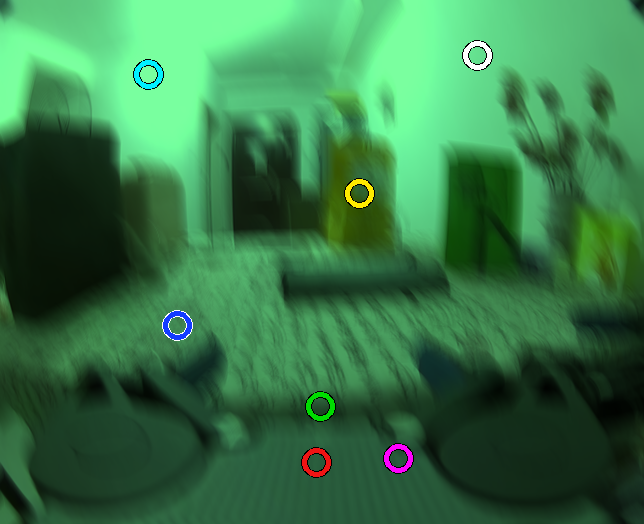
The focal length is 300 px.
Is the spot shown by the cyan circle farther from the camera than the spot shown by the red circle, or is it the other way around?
The spot shown by the cyan circle
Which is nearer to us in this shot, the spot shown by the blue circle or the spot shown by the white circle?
The spot shown by the blue circle
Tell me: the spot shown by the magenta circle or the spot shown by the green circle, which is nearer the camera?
The spot shown by the magenta circle
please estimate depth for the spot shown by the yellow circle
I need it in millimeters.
Around 808 millimetres
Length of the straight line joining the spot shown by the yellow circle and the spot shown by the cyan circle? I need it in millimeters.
Around 3226 millimetres
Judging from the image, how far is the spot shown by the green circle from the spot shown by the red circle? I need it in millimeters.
Around 215 millimetres
